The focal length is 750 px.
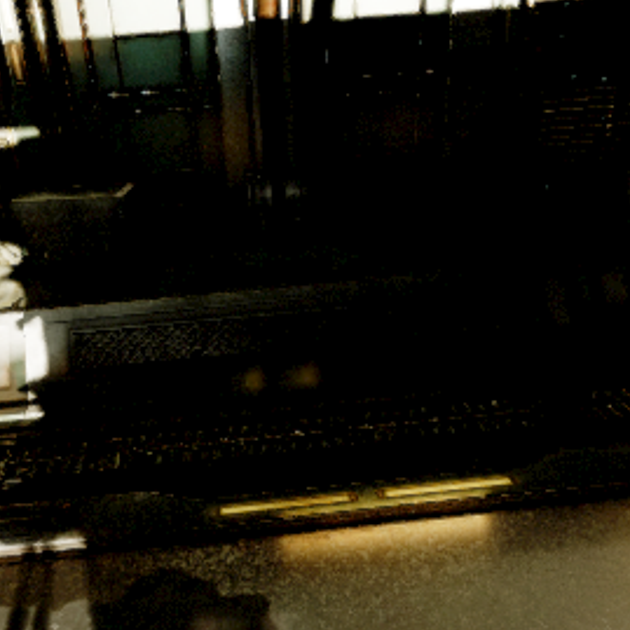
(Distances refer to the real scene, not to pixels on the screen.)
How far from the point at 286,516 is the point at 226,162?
3.87m

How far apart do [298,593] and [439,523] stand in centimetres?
77

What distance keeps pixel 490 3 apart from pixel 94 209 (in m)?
3.40

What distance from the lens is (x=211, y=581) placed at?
9.51ft

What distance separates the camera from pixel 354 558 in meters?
3.03

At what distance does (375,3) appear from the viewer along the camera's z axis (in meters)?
6.32

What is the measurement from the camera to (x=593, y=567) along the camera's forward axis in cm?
295

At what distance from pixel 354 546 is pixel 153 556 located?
0.88m

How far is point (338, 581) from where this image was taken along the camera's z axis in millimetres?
2889

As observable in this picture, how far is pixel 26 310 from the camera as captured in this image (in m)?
4.76

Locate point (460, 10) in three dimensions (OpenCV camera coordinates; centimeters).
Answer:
(106, -218, 641)

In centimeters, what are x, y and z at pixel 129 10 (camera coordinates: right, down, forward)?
(-138, -213, 604)

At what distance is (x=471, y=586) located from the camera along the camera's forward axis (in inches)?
112

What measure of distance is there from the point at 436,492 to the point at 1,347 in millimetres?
2867

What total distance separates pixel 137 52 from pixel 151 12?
28 cm

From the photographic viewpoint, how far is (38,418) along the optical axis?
4325mm

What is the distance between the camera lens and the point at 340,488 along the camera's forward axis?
3463 mm

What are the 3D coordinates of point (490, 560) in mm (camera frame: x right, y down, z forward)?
(726, 1022, 3001)
